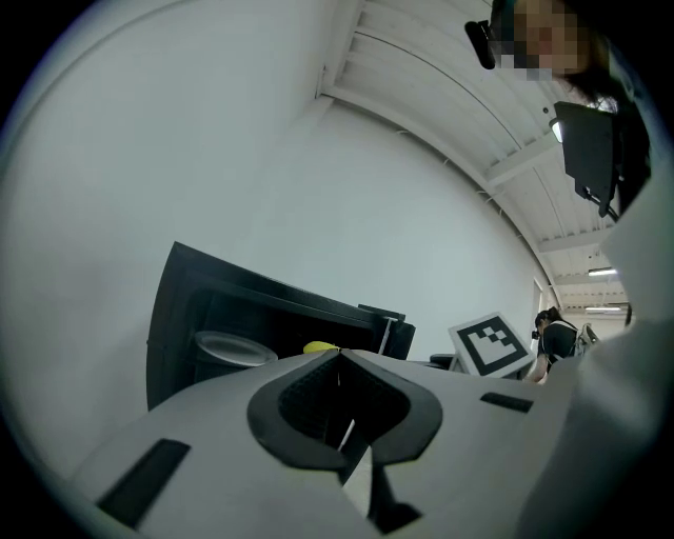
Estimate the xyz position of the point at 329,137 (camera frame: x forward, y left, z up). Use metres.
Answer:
(0.996, 0.064, 1.000)

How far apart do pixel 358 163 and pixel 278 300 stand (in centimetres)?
119.1

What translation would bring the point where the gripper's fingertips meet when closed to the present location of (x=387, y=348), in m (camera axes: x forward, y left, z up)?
(0.178, -0.090, -0.104)

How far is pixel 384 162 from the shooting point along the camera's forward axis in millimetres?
1087

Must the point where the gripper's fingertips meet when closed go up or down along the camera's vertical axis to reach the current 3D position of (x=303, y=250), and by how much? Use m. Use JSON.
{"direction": "up", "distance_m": 0.165}

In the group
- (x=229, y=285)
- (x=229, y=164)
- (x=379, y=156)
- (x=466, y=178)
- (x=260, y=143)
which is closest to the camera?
(x=229, y=285)

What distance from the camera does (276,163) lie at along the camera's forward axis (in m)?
0.88

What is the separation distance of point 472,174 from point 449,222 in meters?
0.74

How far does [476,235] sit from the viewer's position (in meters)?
1.29

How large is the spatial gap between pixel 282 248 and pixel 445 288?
4.030ft

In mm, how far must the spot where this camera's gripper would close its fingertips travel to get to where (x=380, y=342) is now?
228

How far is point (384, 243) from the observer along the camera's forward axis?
1.01 meters

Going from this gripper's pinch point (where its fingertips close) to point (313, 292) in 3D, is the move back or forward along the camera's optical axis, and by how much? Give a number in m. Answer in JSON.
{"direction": "forward", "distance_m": 0.771}

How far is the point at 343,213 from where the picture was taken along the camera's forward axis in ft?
3.17

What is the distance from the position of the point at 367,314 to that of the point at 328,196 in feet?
2.84

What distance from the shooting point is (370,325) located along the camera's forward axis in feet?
0.99

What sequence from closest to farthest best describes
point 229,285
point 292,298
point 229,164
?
1. point 229,285
2. point 292,298
3. point 229,164

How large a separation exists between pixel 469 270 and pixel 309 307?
1596 mm

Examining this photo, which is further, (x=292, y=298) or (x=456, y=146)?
(x=456, y=146)

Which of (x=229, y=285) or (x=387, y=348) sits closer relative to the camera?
(x=229, y=285)

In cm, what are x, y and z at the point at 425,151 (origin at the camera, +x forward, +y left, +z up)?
(123.1, -86.9, 117.0)

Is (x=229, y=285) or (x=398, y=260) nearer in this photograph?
(x=229, y=285)

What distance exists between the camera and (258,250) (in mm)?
821

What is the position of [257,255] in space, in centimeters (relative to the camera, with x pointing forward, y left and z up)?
(81.7, 43.9, 7.9)

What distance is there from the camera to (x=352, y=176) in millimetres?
1005

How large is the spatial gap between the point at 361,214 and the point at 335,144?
0.59m

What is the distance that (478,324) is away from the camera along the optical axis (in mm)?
126
